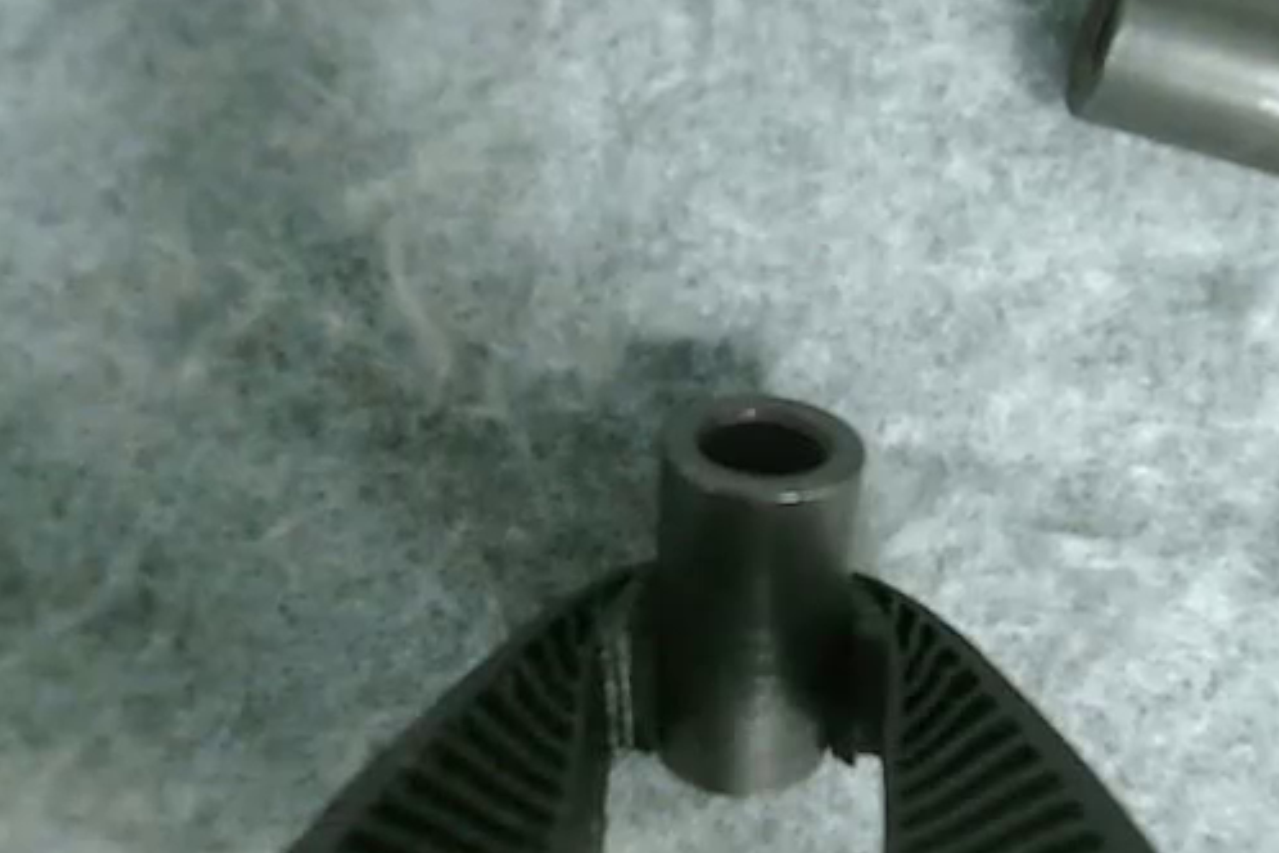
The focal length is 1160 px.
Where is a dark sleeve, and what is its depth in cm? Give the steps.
Location: (753, 589)
Edge pixels: (744, 396), (744, 795)
Size in the image = 795 − 396 = 399 px
Actual size ≈ 3.7 cm
Distance = focal length × actual size / size in the image = 1160 × 3.7 / 399 = 10.8 cm
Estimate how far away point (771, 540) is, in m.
0.097
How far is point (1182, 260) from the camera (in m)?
0.122
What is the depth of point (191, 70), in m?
0.118
